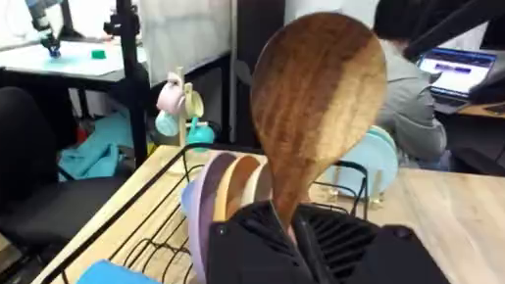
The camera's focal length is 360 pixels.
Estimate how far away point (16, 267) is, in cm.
166.8
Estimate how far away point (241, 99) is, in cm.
246.6
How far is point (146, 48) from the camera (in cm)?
146.8
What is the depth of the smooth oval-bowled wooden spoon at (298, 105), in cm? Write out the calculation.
Actual size ≈ 6.4 cm
Edges: (255, 69), (350, 148)
Size in the image = √((350 - 255)² + (148 - 69)²) = 124 px
Depth = focal length · actual size / size in the image = 360 · 6.4 / 124 = 18.6 cm
